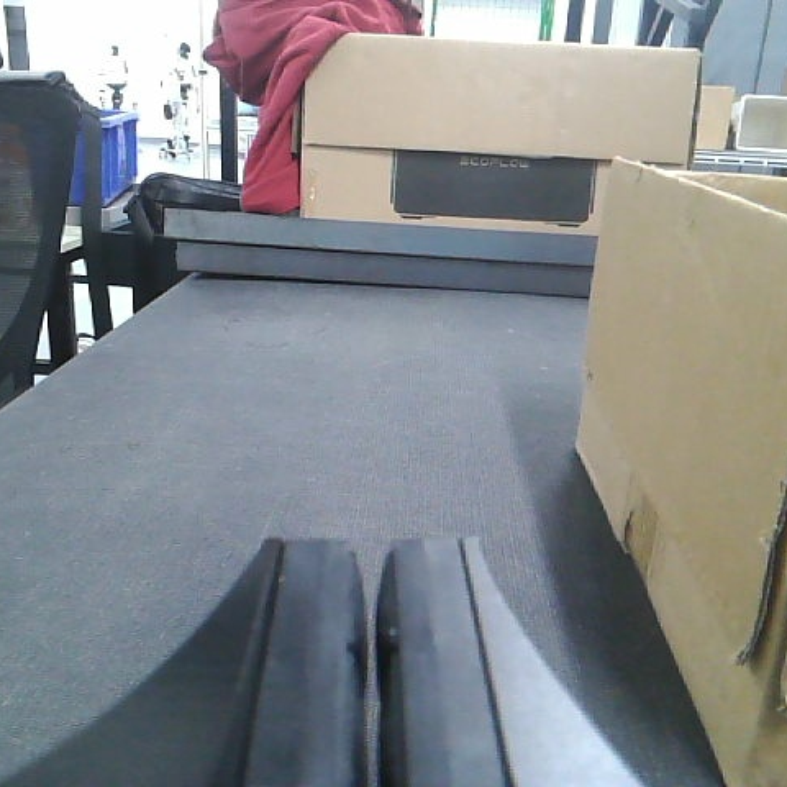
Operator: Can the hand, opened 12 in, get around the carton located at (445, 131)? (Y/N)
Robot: Y
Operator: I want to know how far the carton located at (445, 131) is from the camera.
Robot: 95 cm
